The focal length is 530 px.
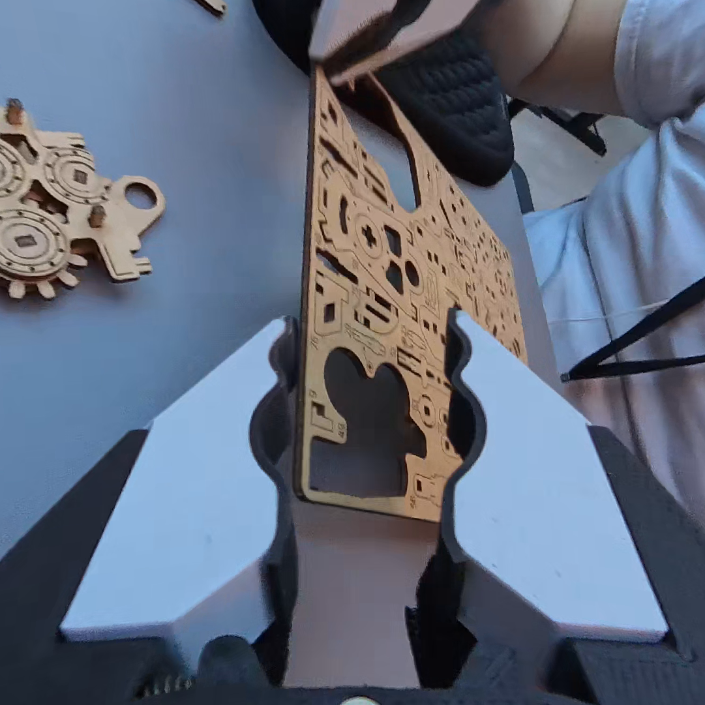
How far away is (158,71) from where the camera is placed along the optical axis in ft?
0.673

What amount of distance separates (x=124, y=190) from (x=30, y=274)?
0.051 metres

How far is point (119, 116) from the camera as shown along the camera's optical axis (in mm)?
187

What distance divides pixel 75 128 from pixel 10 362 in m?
0.082

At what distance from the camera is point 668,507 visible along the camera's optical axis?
0.075 metres

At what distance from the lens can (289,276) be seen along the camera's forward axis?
8.16 inches

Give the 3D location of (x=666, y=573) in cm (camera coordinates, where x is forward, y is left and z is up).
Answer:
(6.6, -4.1, -2.9)

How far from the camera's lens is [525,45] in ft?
1.353

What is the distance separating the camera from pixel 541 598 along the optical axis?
64mm

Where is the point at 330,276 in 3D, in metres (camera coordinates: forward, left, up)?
(0.144, 0.006, 0.020)

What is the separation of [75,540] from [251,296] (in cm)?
12.7

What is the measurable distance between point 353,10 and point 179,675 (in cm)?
17.5

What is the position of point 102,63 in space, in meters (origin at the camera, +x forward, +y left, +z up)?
(0.191, 0.087, 0.101)

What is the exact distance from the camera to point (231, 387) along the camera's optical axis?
0.345 ft

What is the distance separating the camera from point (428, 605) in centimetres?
18.7

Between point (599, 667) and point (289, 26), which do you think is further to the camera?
point (289, 26)

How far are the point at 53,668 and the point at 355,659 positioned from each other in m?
0.128

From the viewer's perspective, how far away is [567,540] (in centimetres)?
7.1

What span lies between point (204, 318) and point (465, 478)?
0.121 meters
